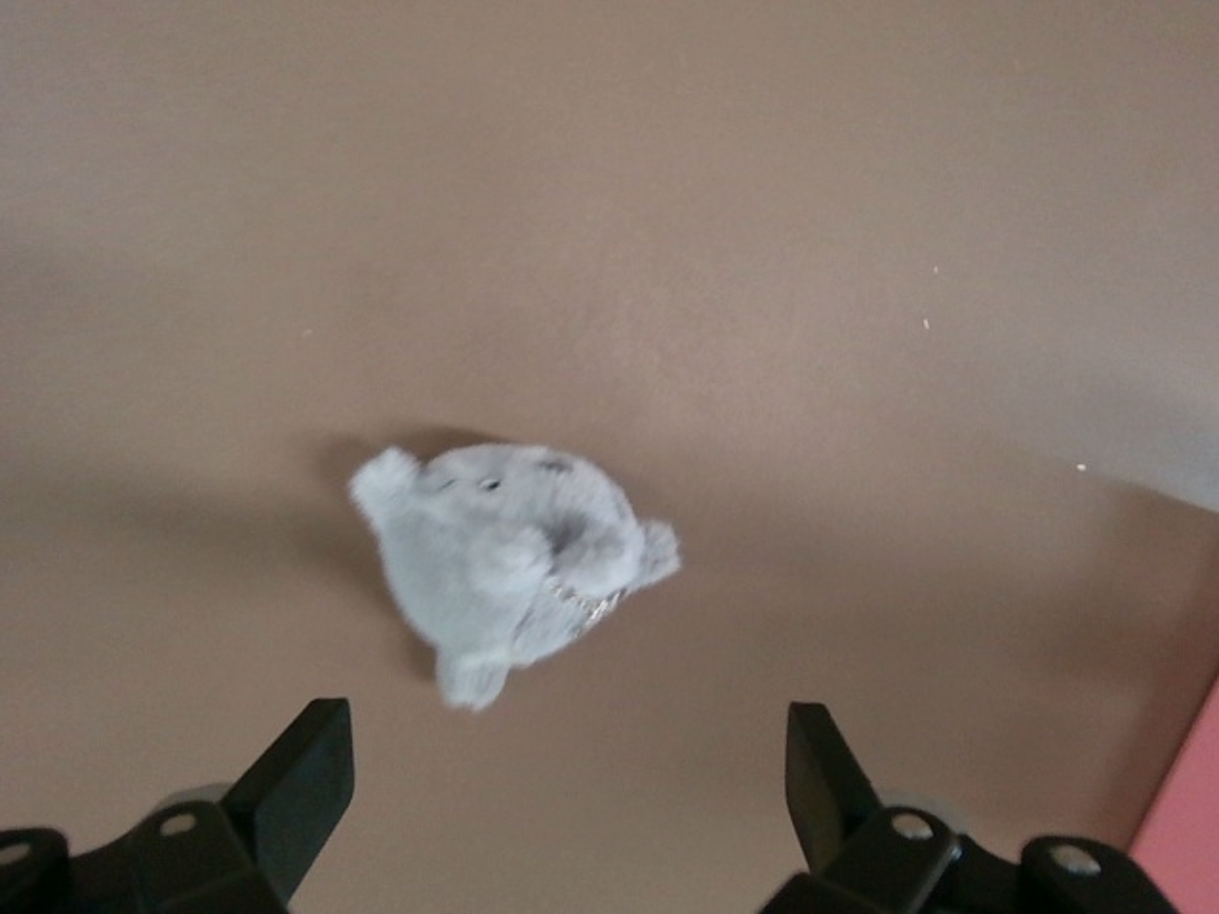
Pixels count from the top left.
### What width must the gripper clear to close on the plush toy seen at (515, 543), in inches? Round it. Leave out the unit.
3

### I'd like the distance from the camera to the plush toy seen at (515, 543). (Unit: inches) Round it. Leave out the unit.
9

